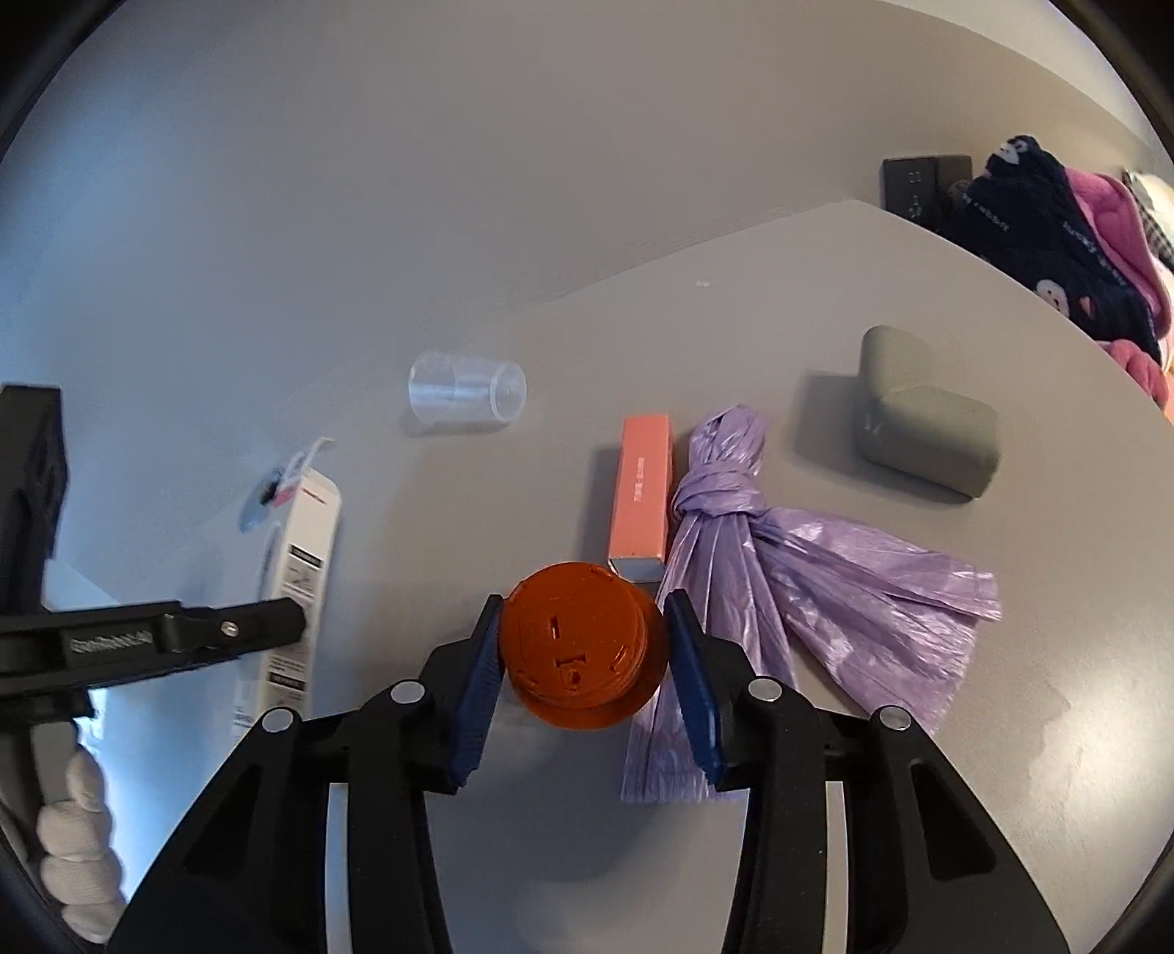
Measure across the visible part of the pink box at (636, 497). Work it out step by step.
Real span ≈ 2.0 cm
Edge pixels: (613, 496), (668, 500)
Span in the image = √((668 − 613)² + (500 − 496)²) = 55 px
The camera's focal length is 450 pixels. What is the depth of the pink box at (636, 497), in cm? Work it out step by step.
Depth = focal length × real span / span in the image = 450 × 2.0 / 55 = 16.4 cm
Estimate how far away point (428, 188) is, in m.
0.22
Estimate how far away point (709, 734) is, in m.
0.07
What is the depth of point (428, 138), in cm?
19.4
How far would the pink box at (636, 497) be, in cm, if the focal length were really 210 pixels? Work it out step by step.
Depth = focal length × real span / span in the image = 210 × 2.0 / 55 = 7.6 cm
